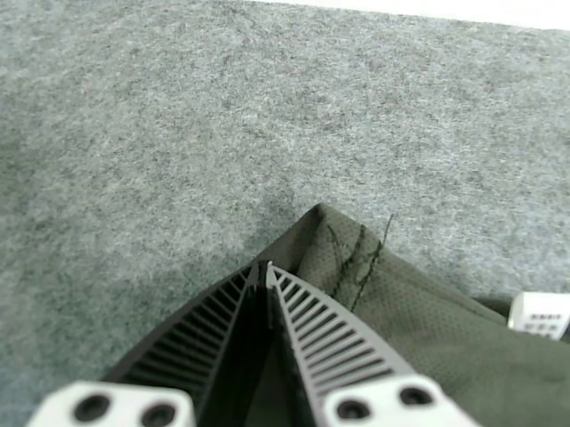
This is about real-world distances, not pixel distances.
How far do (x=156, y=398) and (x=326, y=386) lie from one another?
3.2 centimetres

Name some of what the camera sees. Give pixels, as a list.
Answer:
- small white label (538, 312)

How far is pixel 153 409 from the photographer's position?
7.1cm

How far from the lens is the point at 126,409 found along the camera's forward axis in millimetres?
69

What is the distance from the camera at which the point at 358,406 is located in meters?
0.072

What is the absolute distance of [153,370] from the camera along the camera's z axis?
0.086m

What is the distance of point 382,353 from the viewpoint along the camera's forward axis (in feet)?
0.287

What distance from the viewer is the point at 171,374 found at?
8.5 cm

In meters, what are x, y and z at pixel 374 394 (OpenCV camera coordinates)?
(0.017, 0.033, 0.073)

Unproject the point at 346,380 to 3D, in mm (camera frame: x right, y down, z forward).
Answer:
(14, 34, 82)

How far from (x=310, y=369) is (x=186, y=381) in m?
0.026

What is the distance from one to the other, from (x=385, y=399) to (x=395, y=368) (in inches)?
0.49

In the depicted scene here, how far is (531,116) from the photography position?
0.205 metres

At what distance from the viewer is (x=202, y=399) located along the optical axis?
0.261ft

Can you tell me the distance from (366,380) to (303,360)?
14 mm
